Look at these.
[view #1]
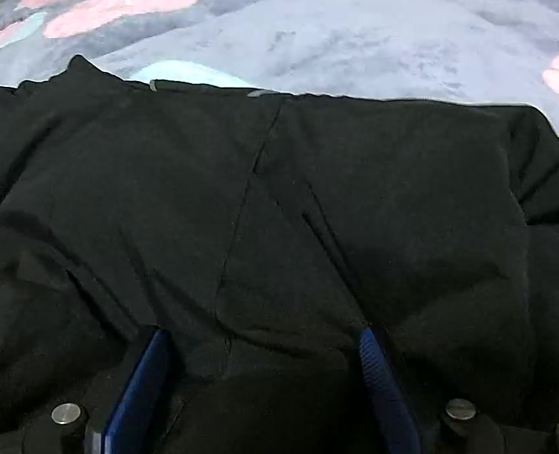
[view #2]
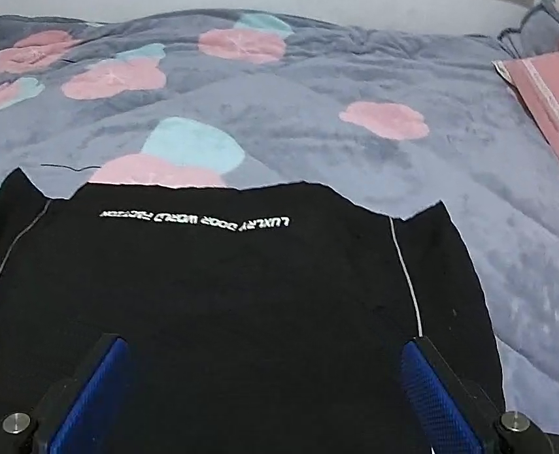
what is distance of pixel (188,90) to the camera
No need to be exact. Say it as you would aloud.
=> six hundred sixty-three millimetres
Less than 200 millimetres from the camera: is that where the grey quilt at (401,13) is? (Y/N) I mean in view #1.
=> N
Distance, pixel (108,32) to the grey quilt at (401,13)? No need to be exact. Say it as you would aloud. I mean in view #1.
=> two hundred ninety-four millimetres
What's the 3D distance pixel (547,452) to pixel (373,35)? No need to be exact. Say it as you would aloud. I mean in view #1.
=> two hundred eighty-nine millimetres
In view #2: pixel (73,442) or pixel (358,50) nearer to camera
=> pixel (73,442)
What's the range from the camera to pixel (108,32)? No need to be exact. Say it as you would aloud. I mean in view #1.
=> three hundred sixty-three millimetres
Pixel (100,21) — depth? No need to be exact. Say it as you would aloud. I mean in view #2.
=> nine hundred twenty-eight millimetres
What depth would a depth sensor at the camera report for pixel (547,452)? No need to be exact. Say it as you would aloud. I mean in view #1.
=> sixty-three millimetres
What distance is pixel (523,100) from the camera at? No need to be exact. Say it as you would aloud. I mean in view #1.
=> two hundred eleven millimetres
